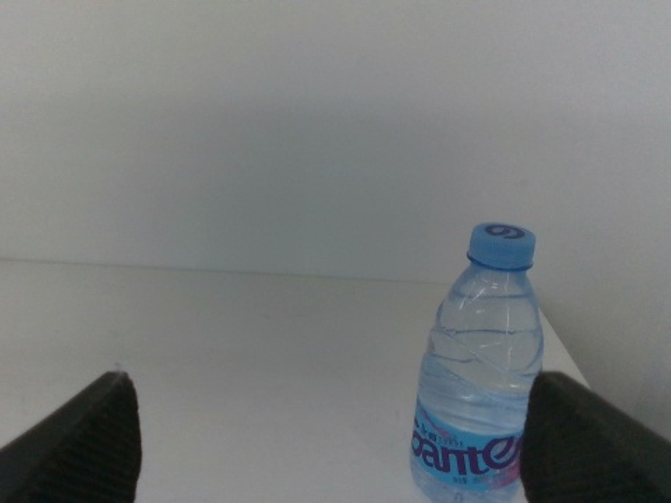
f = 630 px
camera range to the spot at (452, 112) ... 59 centimeters.
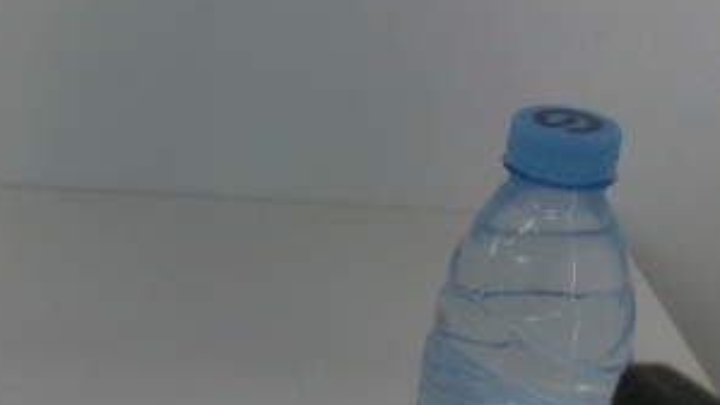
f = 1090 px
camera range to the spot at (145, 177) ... 64 centimeters.
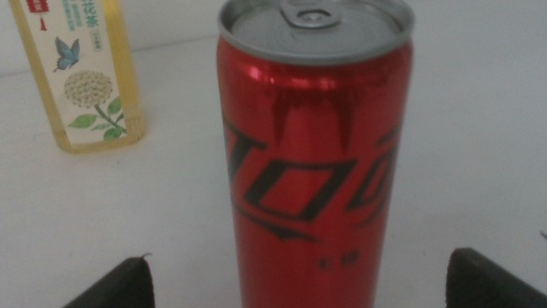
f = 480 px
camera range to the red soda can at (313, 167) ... 14 centimeters.
